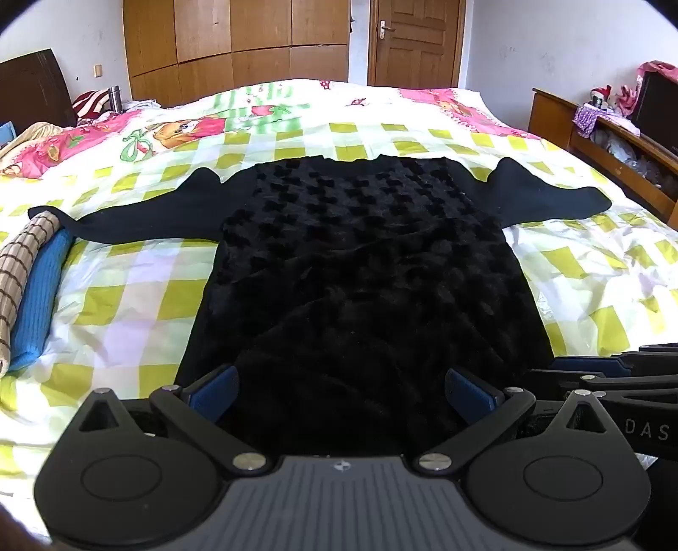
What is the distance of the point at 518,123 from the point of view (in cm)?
191.8

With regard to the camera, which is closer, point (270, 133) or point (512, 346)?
point (512, 346)

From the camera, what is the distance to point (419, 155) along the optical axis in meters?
0.521

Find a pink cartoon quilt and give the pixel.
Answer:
[178, 132]

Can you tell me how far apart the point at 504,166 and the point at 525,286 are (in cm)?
23.8

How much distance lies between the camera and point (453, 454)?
6.2cm

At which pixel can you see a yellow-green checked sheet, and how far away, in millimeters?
(140, 297), 277 millimeters

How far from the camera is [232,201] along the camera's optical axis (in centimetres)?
39.3

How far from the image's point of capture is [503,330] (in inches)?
9.79

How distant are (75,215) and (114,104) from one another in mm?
1303

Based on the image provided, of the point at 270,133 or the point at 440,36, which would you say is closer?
the point at 270,133

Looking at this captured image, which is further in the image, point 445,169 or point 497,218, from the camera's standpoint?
point 445,169

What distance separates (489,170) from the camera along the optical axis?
49.5 centimetres

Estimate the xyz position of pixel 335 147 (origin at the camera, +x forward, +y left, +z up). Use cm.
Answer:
(54.8, 1.1, 27.7)

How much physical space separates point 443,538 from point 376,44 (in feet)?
10.225

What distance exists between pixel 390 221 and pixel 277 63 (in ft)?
7.116

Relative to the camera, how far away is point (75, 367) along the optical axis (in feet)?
0.679

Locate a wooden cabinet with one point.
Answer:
(615, 144)

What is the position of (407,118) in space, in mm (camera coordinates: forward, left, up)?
(653, -158, 420)

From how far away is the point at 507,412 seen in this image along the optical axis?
2.90 inches
